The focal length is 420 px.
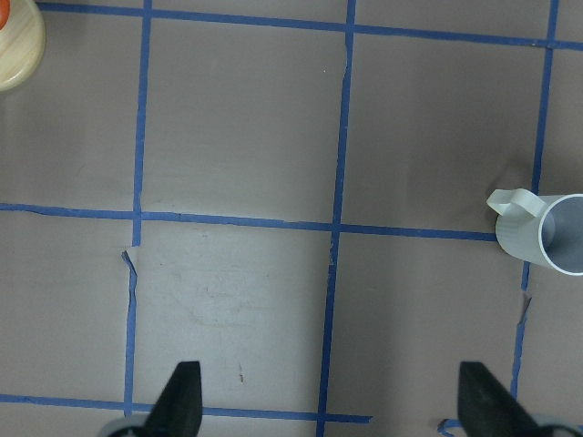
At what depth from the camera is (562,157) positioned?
0.519 m

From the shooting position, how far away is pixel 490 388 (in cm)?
12.5

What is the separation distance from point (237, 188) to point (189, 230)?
0.259 ft

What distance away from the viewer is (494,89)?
512 millimetres

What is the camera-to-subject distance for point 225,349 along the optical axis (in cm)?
52.5

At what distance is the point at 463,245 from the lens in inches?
20.60

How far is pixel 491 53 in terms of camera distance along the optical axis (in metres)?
0.510

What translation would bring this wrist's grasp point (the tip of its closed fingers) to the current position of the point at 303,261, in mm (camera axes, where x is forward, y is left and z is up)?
(361, 0, 6)

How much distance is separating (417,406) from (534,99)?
0.407m

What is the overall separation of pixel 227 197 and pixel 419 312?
0.912ft

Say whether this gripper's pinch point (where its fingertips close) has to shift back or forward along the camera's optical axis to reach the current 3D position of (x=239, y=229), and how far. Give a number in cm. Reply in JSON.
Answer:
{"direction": "forward", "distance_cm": 35.7}

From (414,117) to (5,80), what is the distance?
47.7 centimetres

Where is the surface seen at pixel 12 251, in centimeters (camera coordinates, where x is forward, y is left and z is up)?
(51.3, 34.3, -3.8)

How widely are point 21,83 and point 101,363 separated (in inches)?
13.89

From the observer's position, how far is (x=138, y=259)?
1.696ft

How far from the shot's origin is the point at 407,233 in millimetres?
521

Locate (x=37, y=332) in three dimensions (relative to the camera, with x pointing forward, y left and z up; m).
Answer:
(0.520, 0.316, -0.139)

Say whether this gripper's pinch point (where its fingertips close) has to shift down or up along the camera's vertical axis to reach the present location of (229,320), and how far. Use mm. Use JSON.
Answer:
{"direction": "down", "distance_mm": 67}

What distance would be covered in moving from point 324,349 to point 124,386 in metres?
0.254

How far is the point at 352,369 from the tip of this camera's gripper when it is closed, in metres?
0.396

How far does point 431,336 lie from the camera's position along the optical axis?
1.735 ft

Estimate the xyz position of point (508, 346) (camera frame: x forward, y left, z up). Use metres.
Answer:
(0.531, -0.270, -0.159)
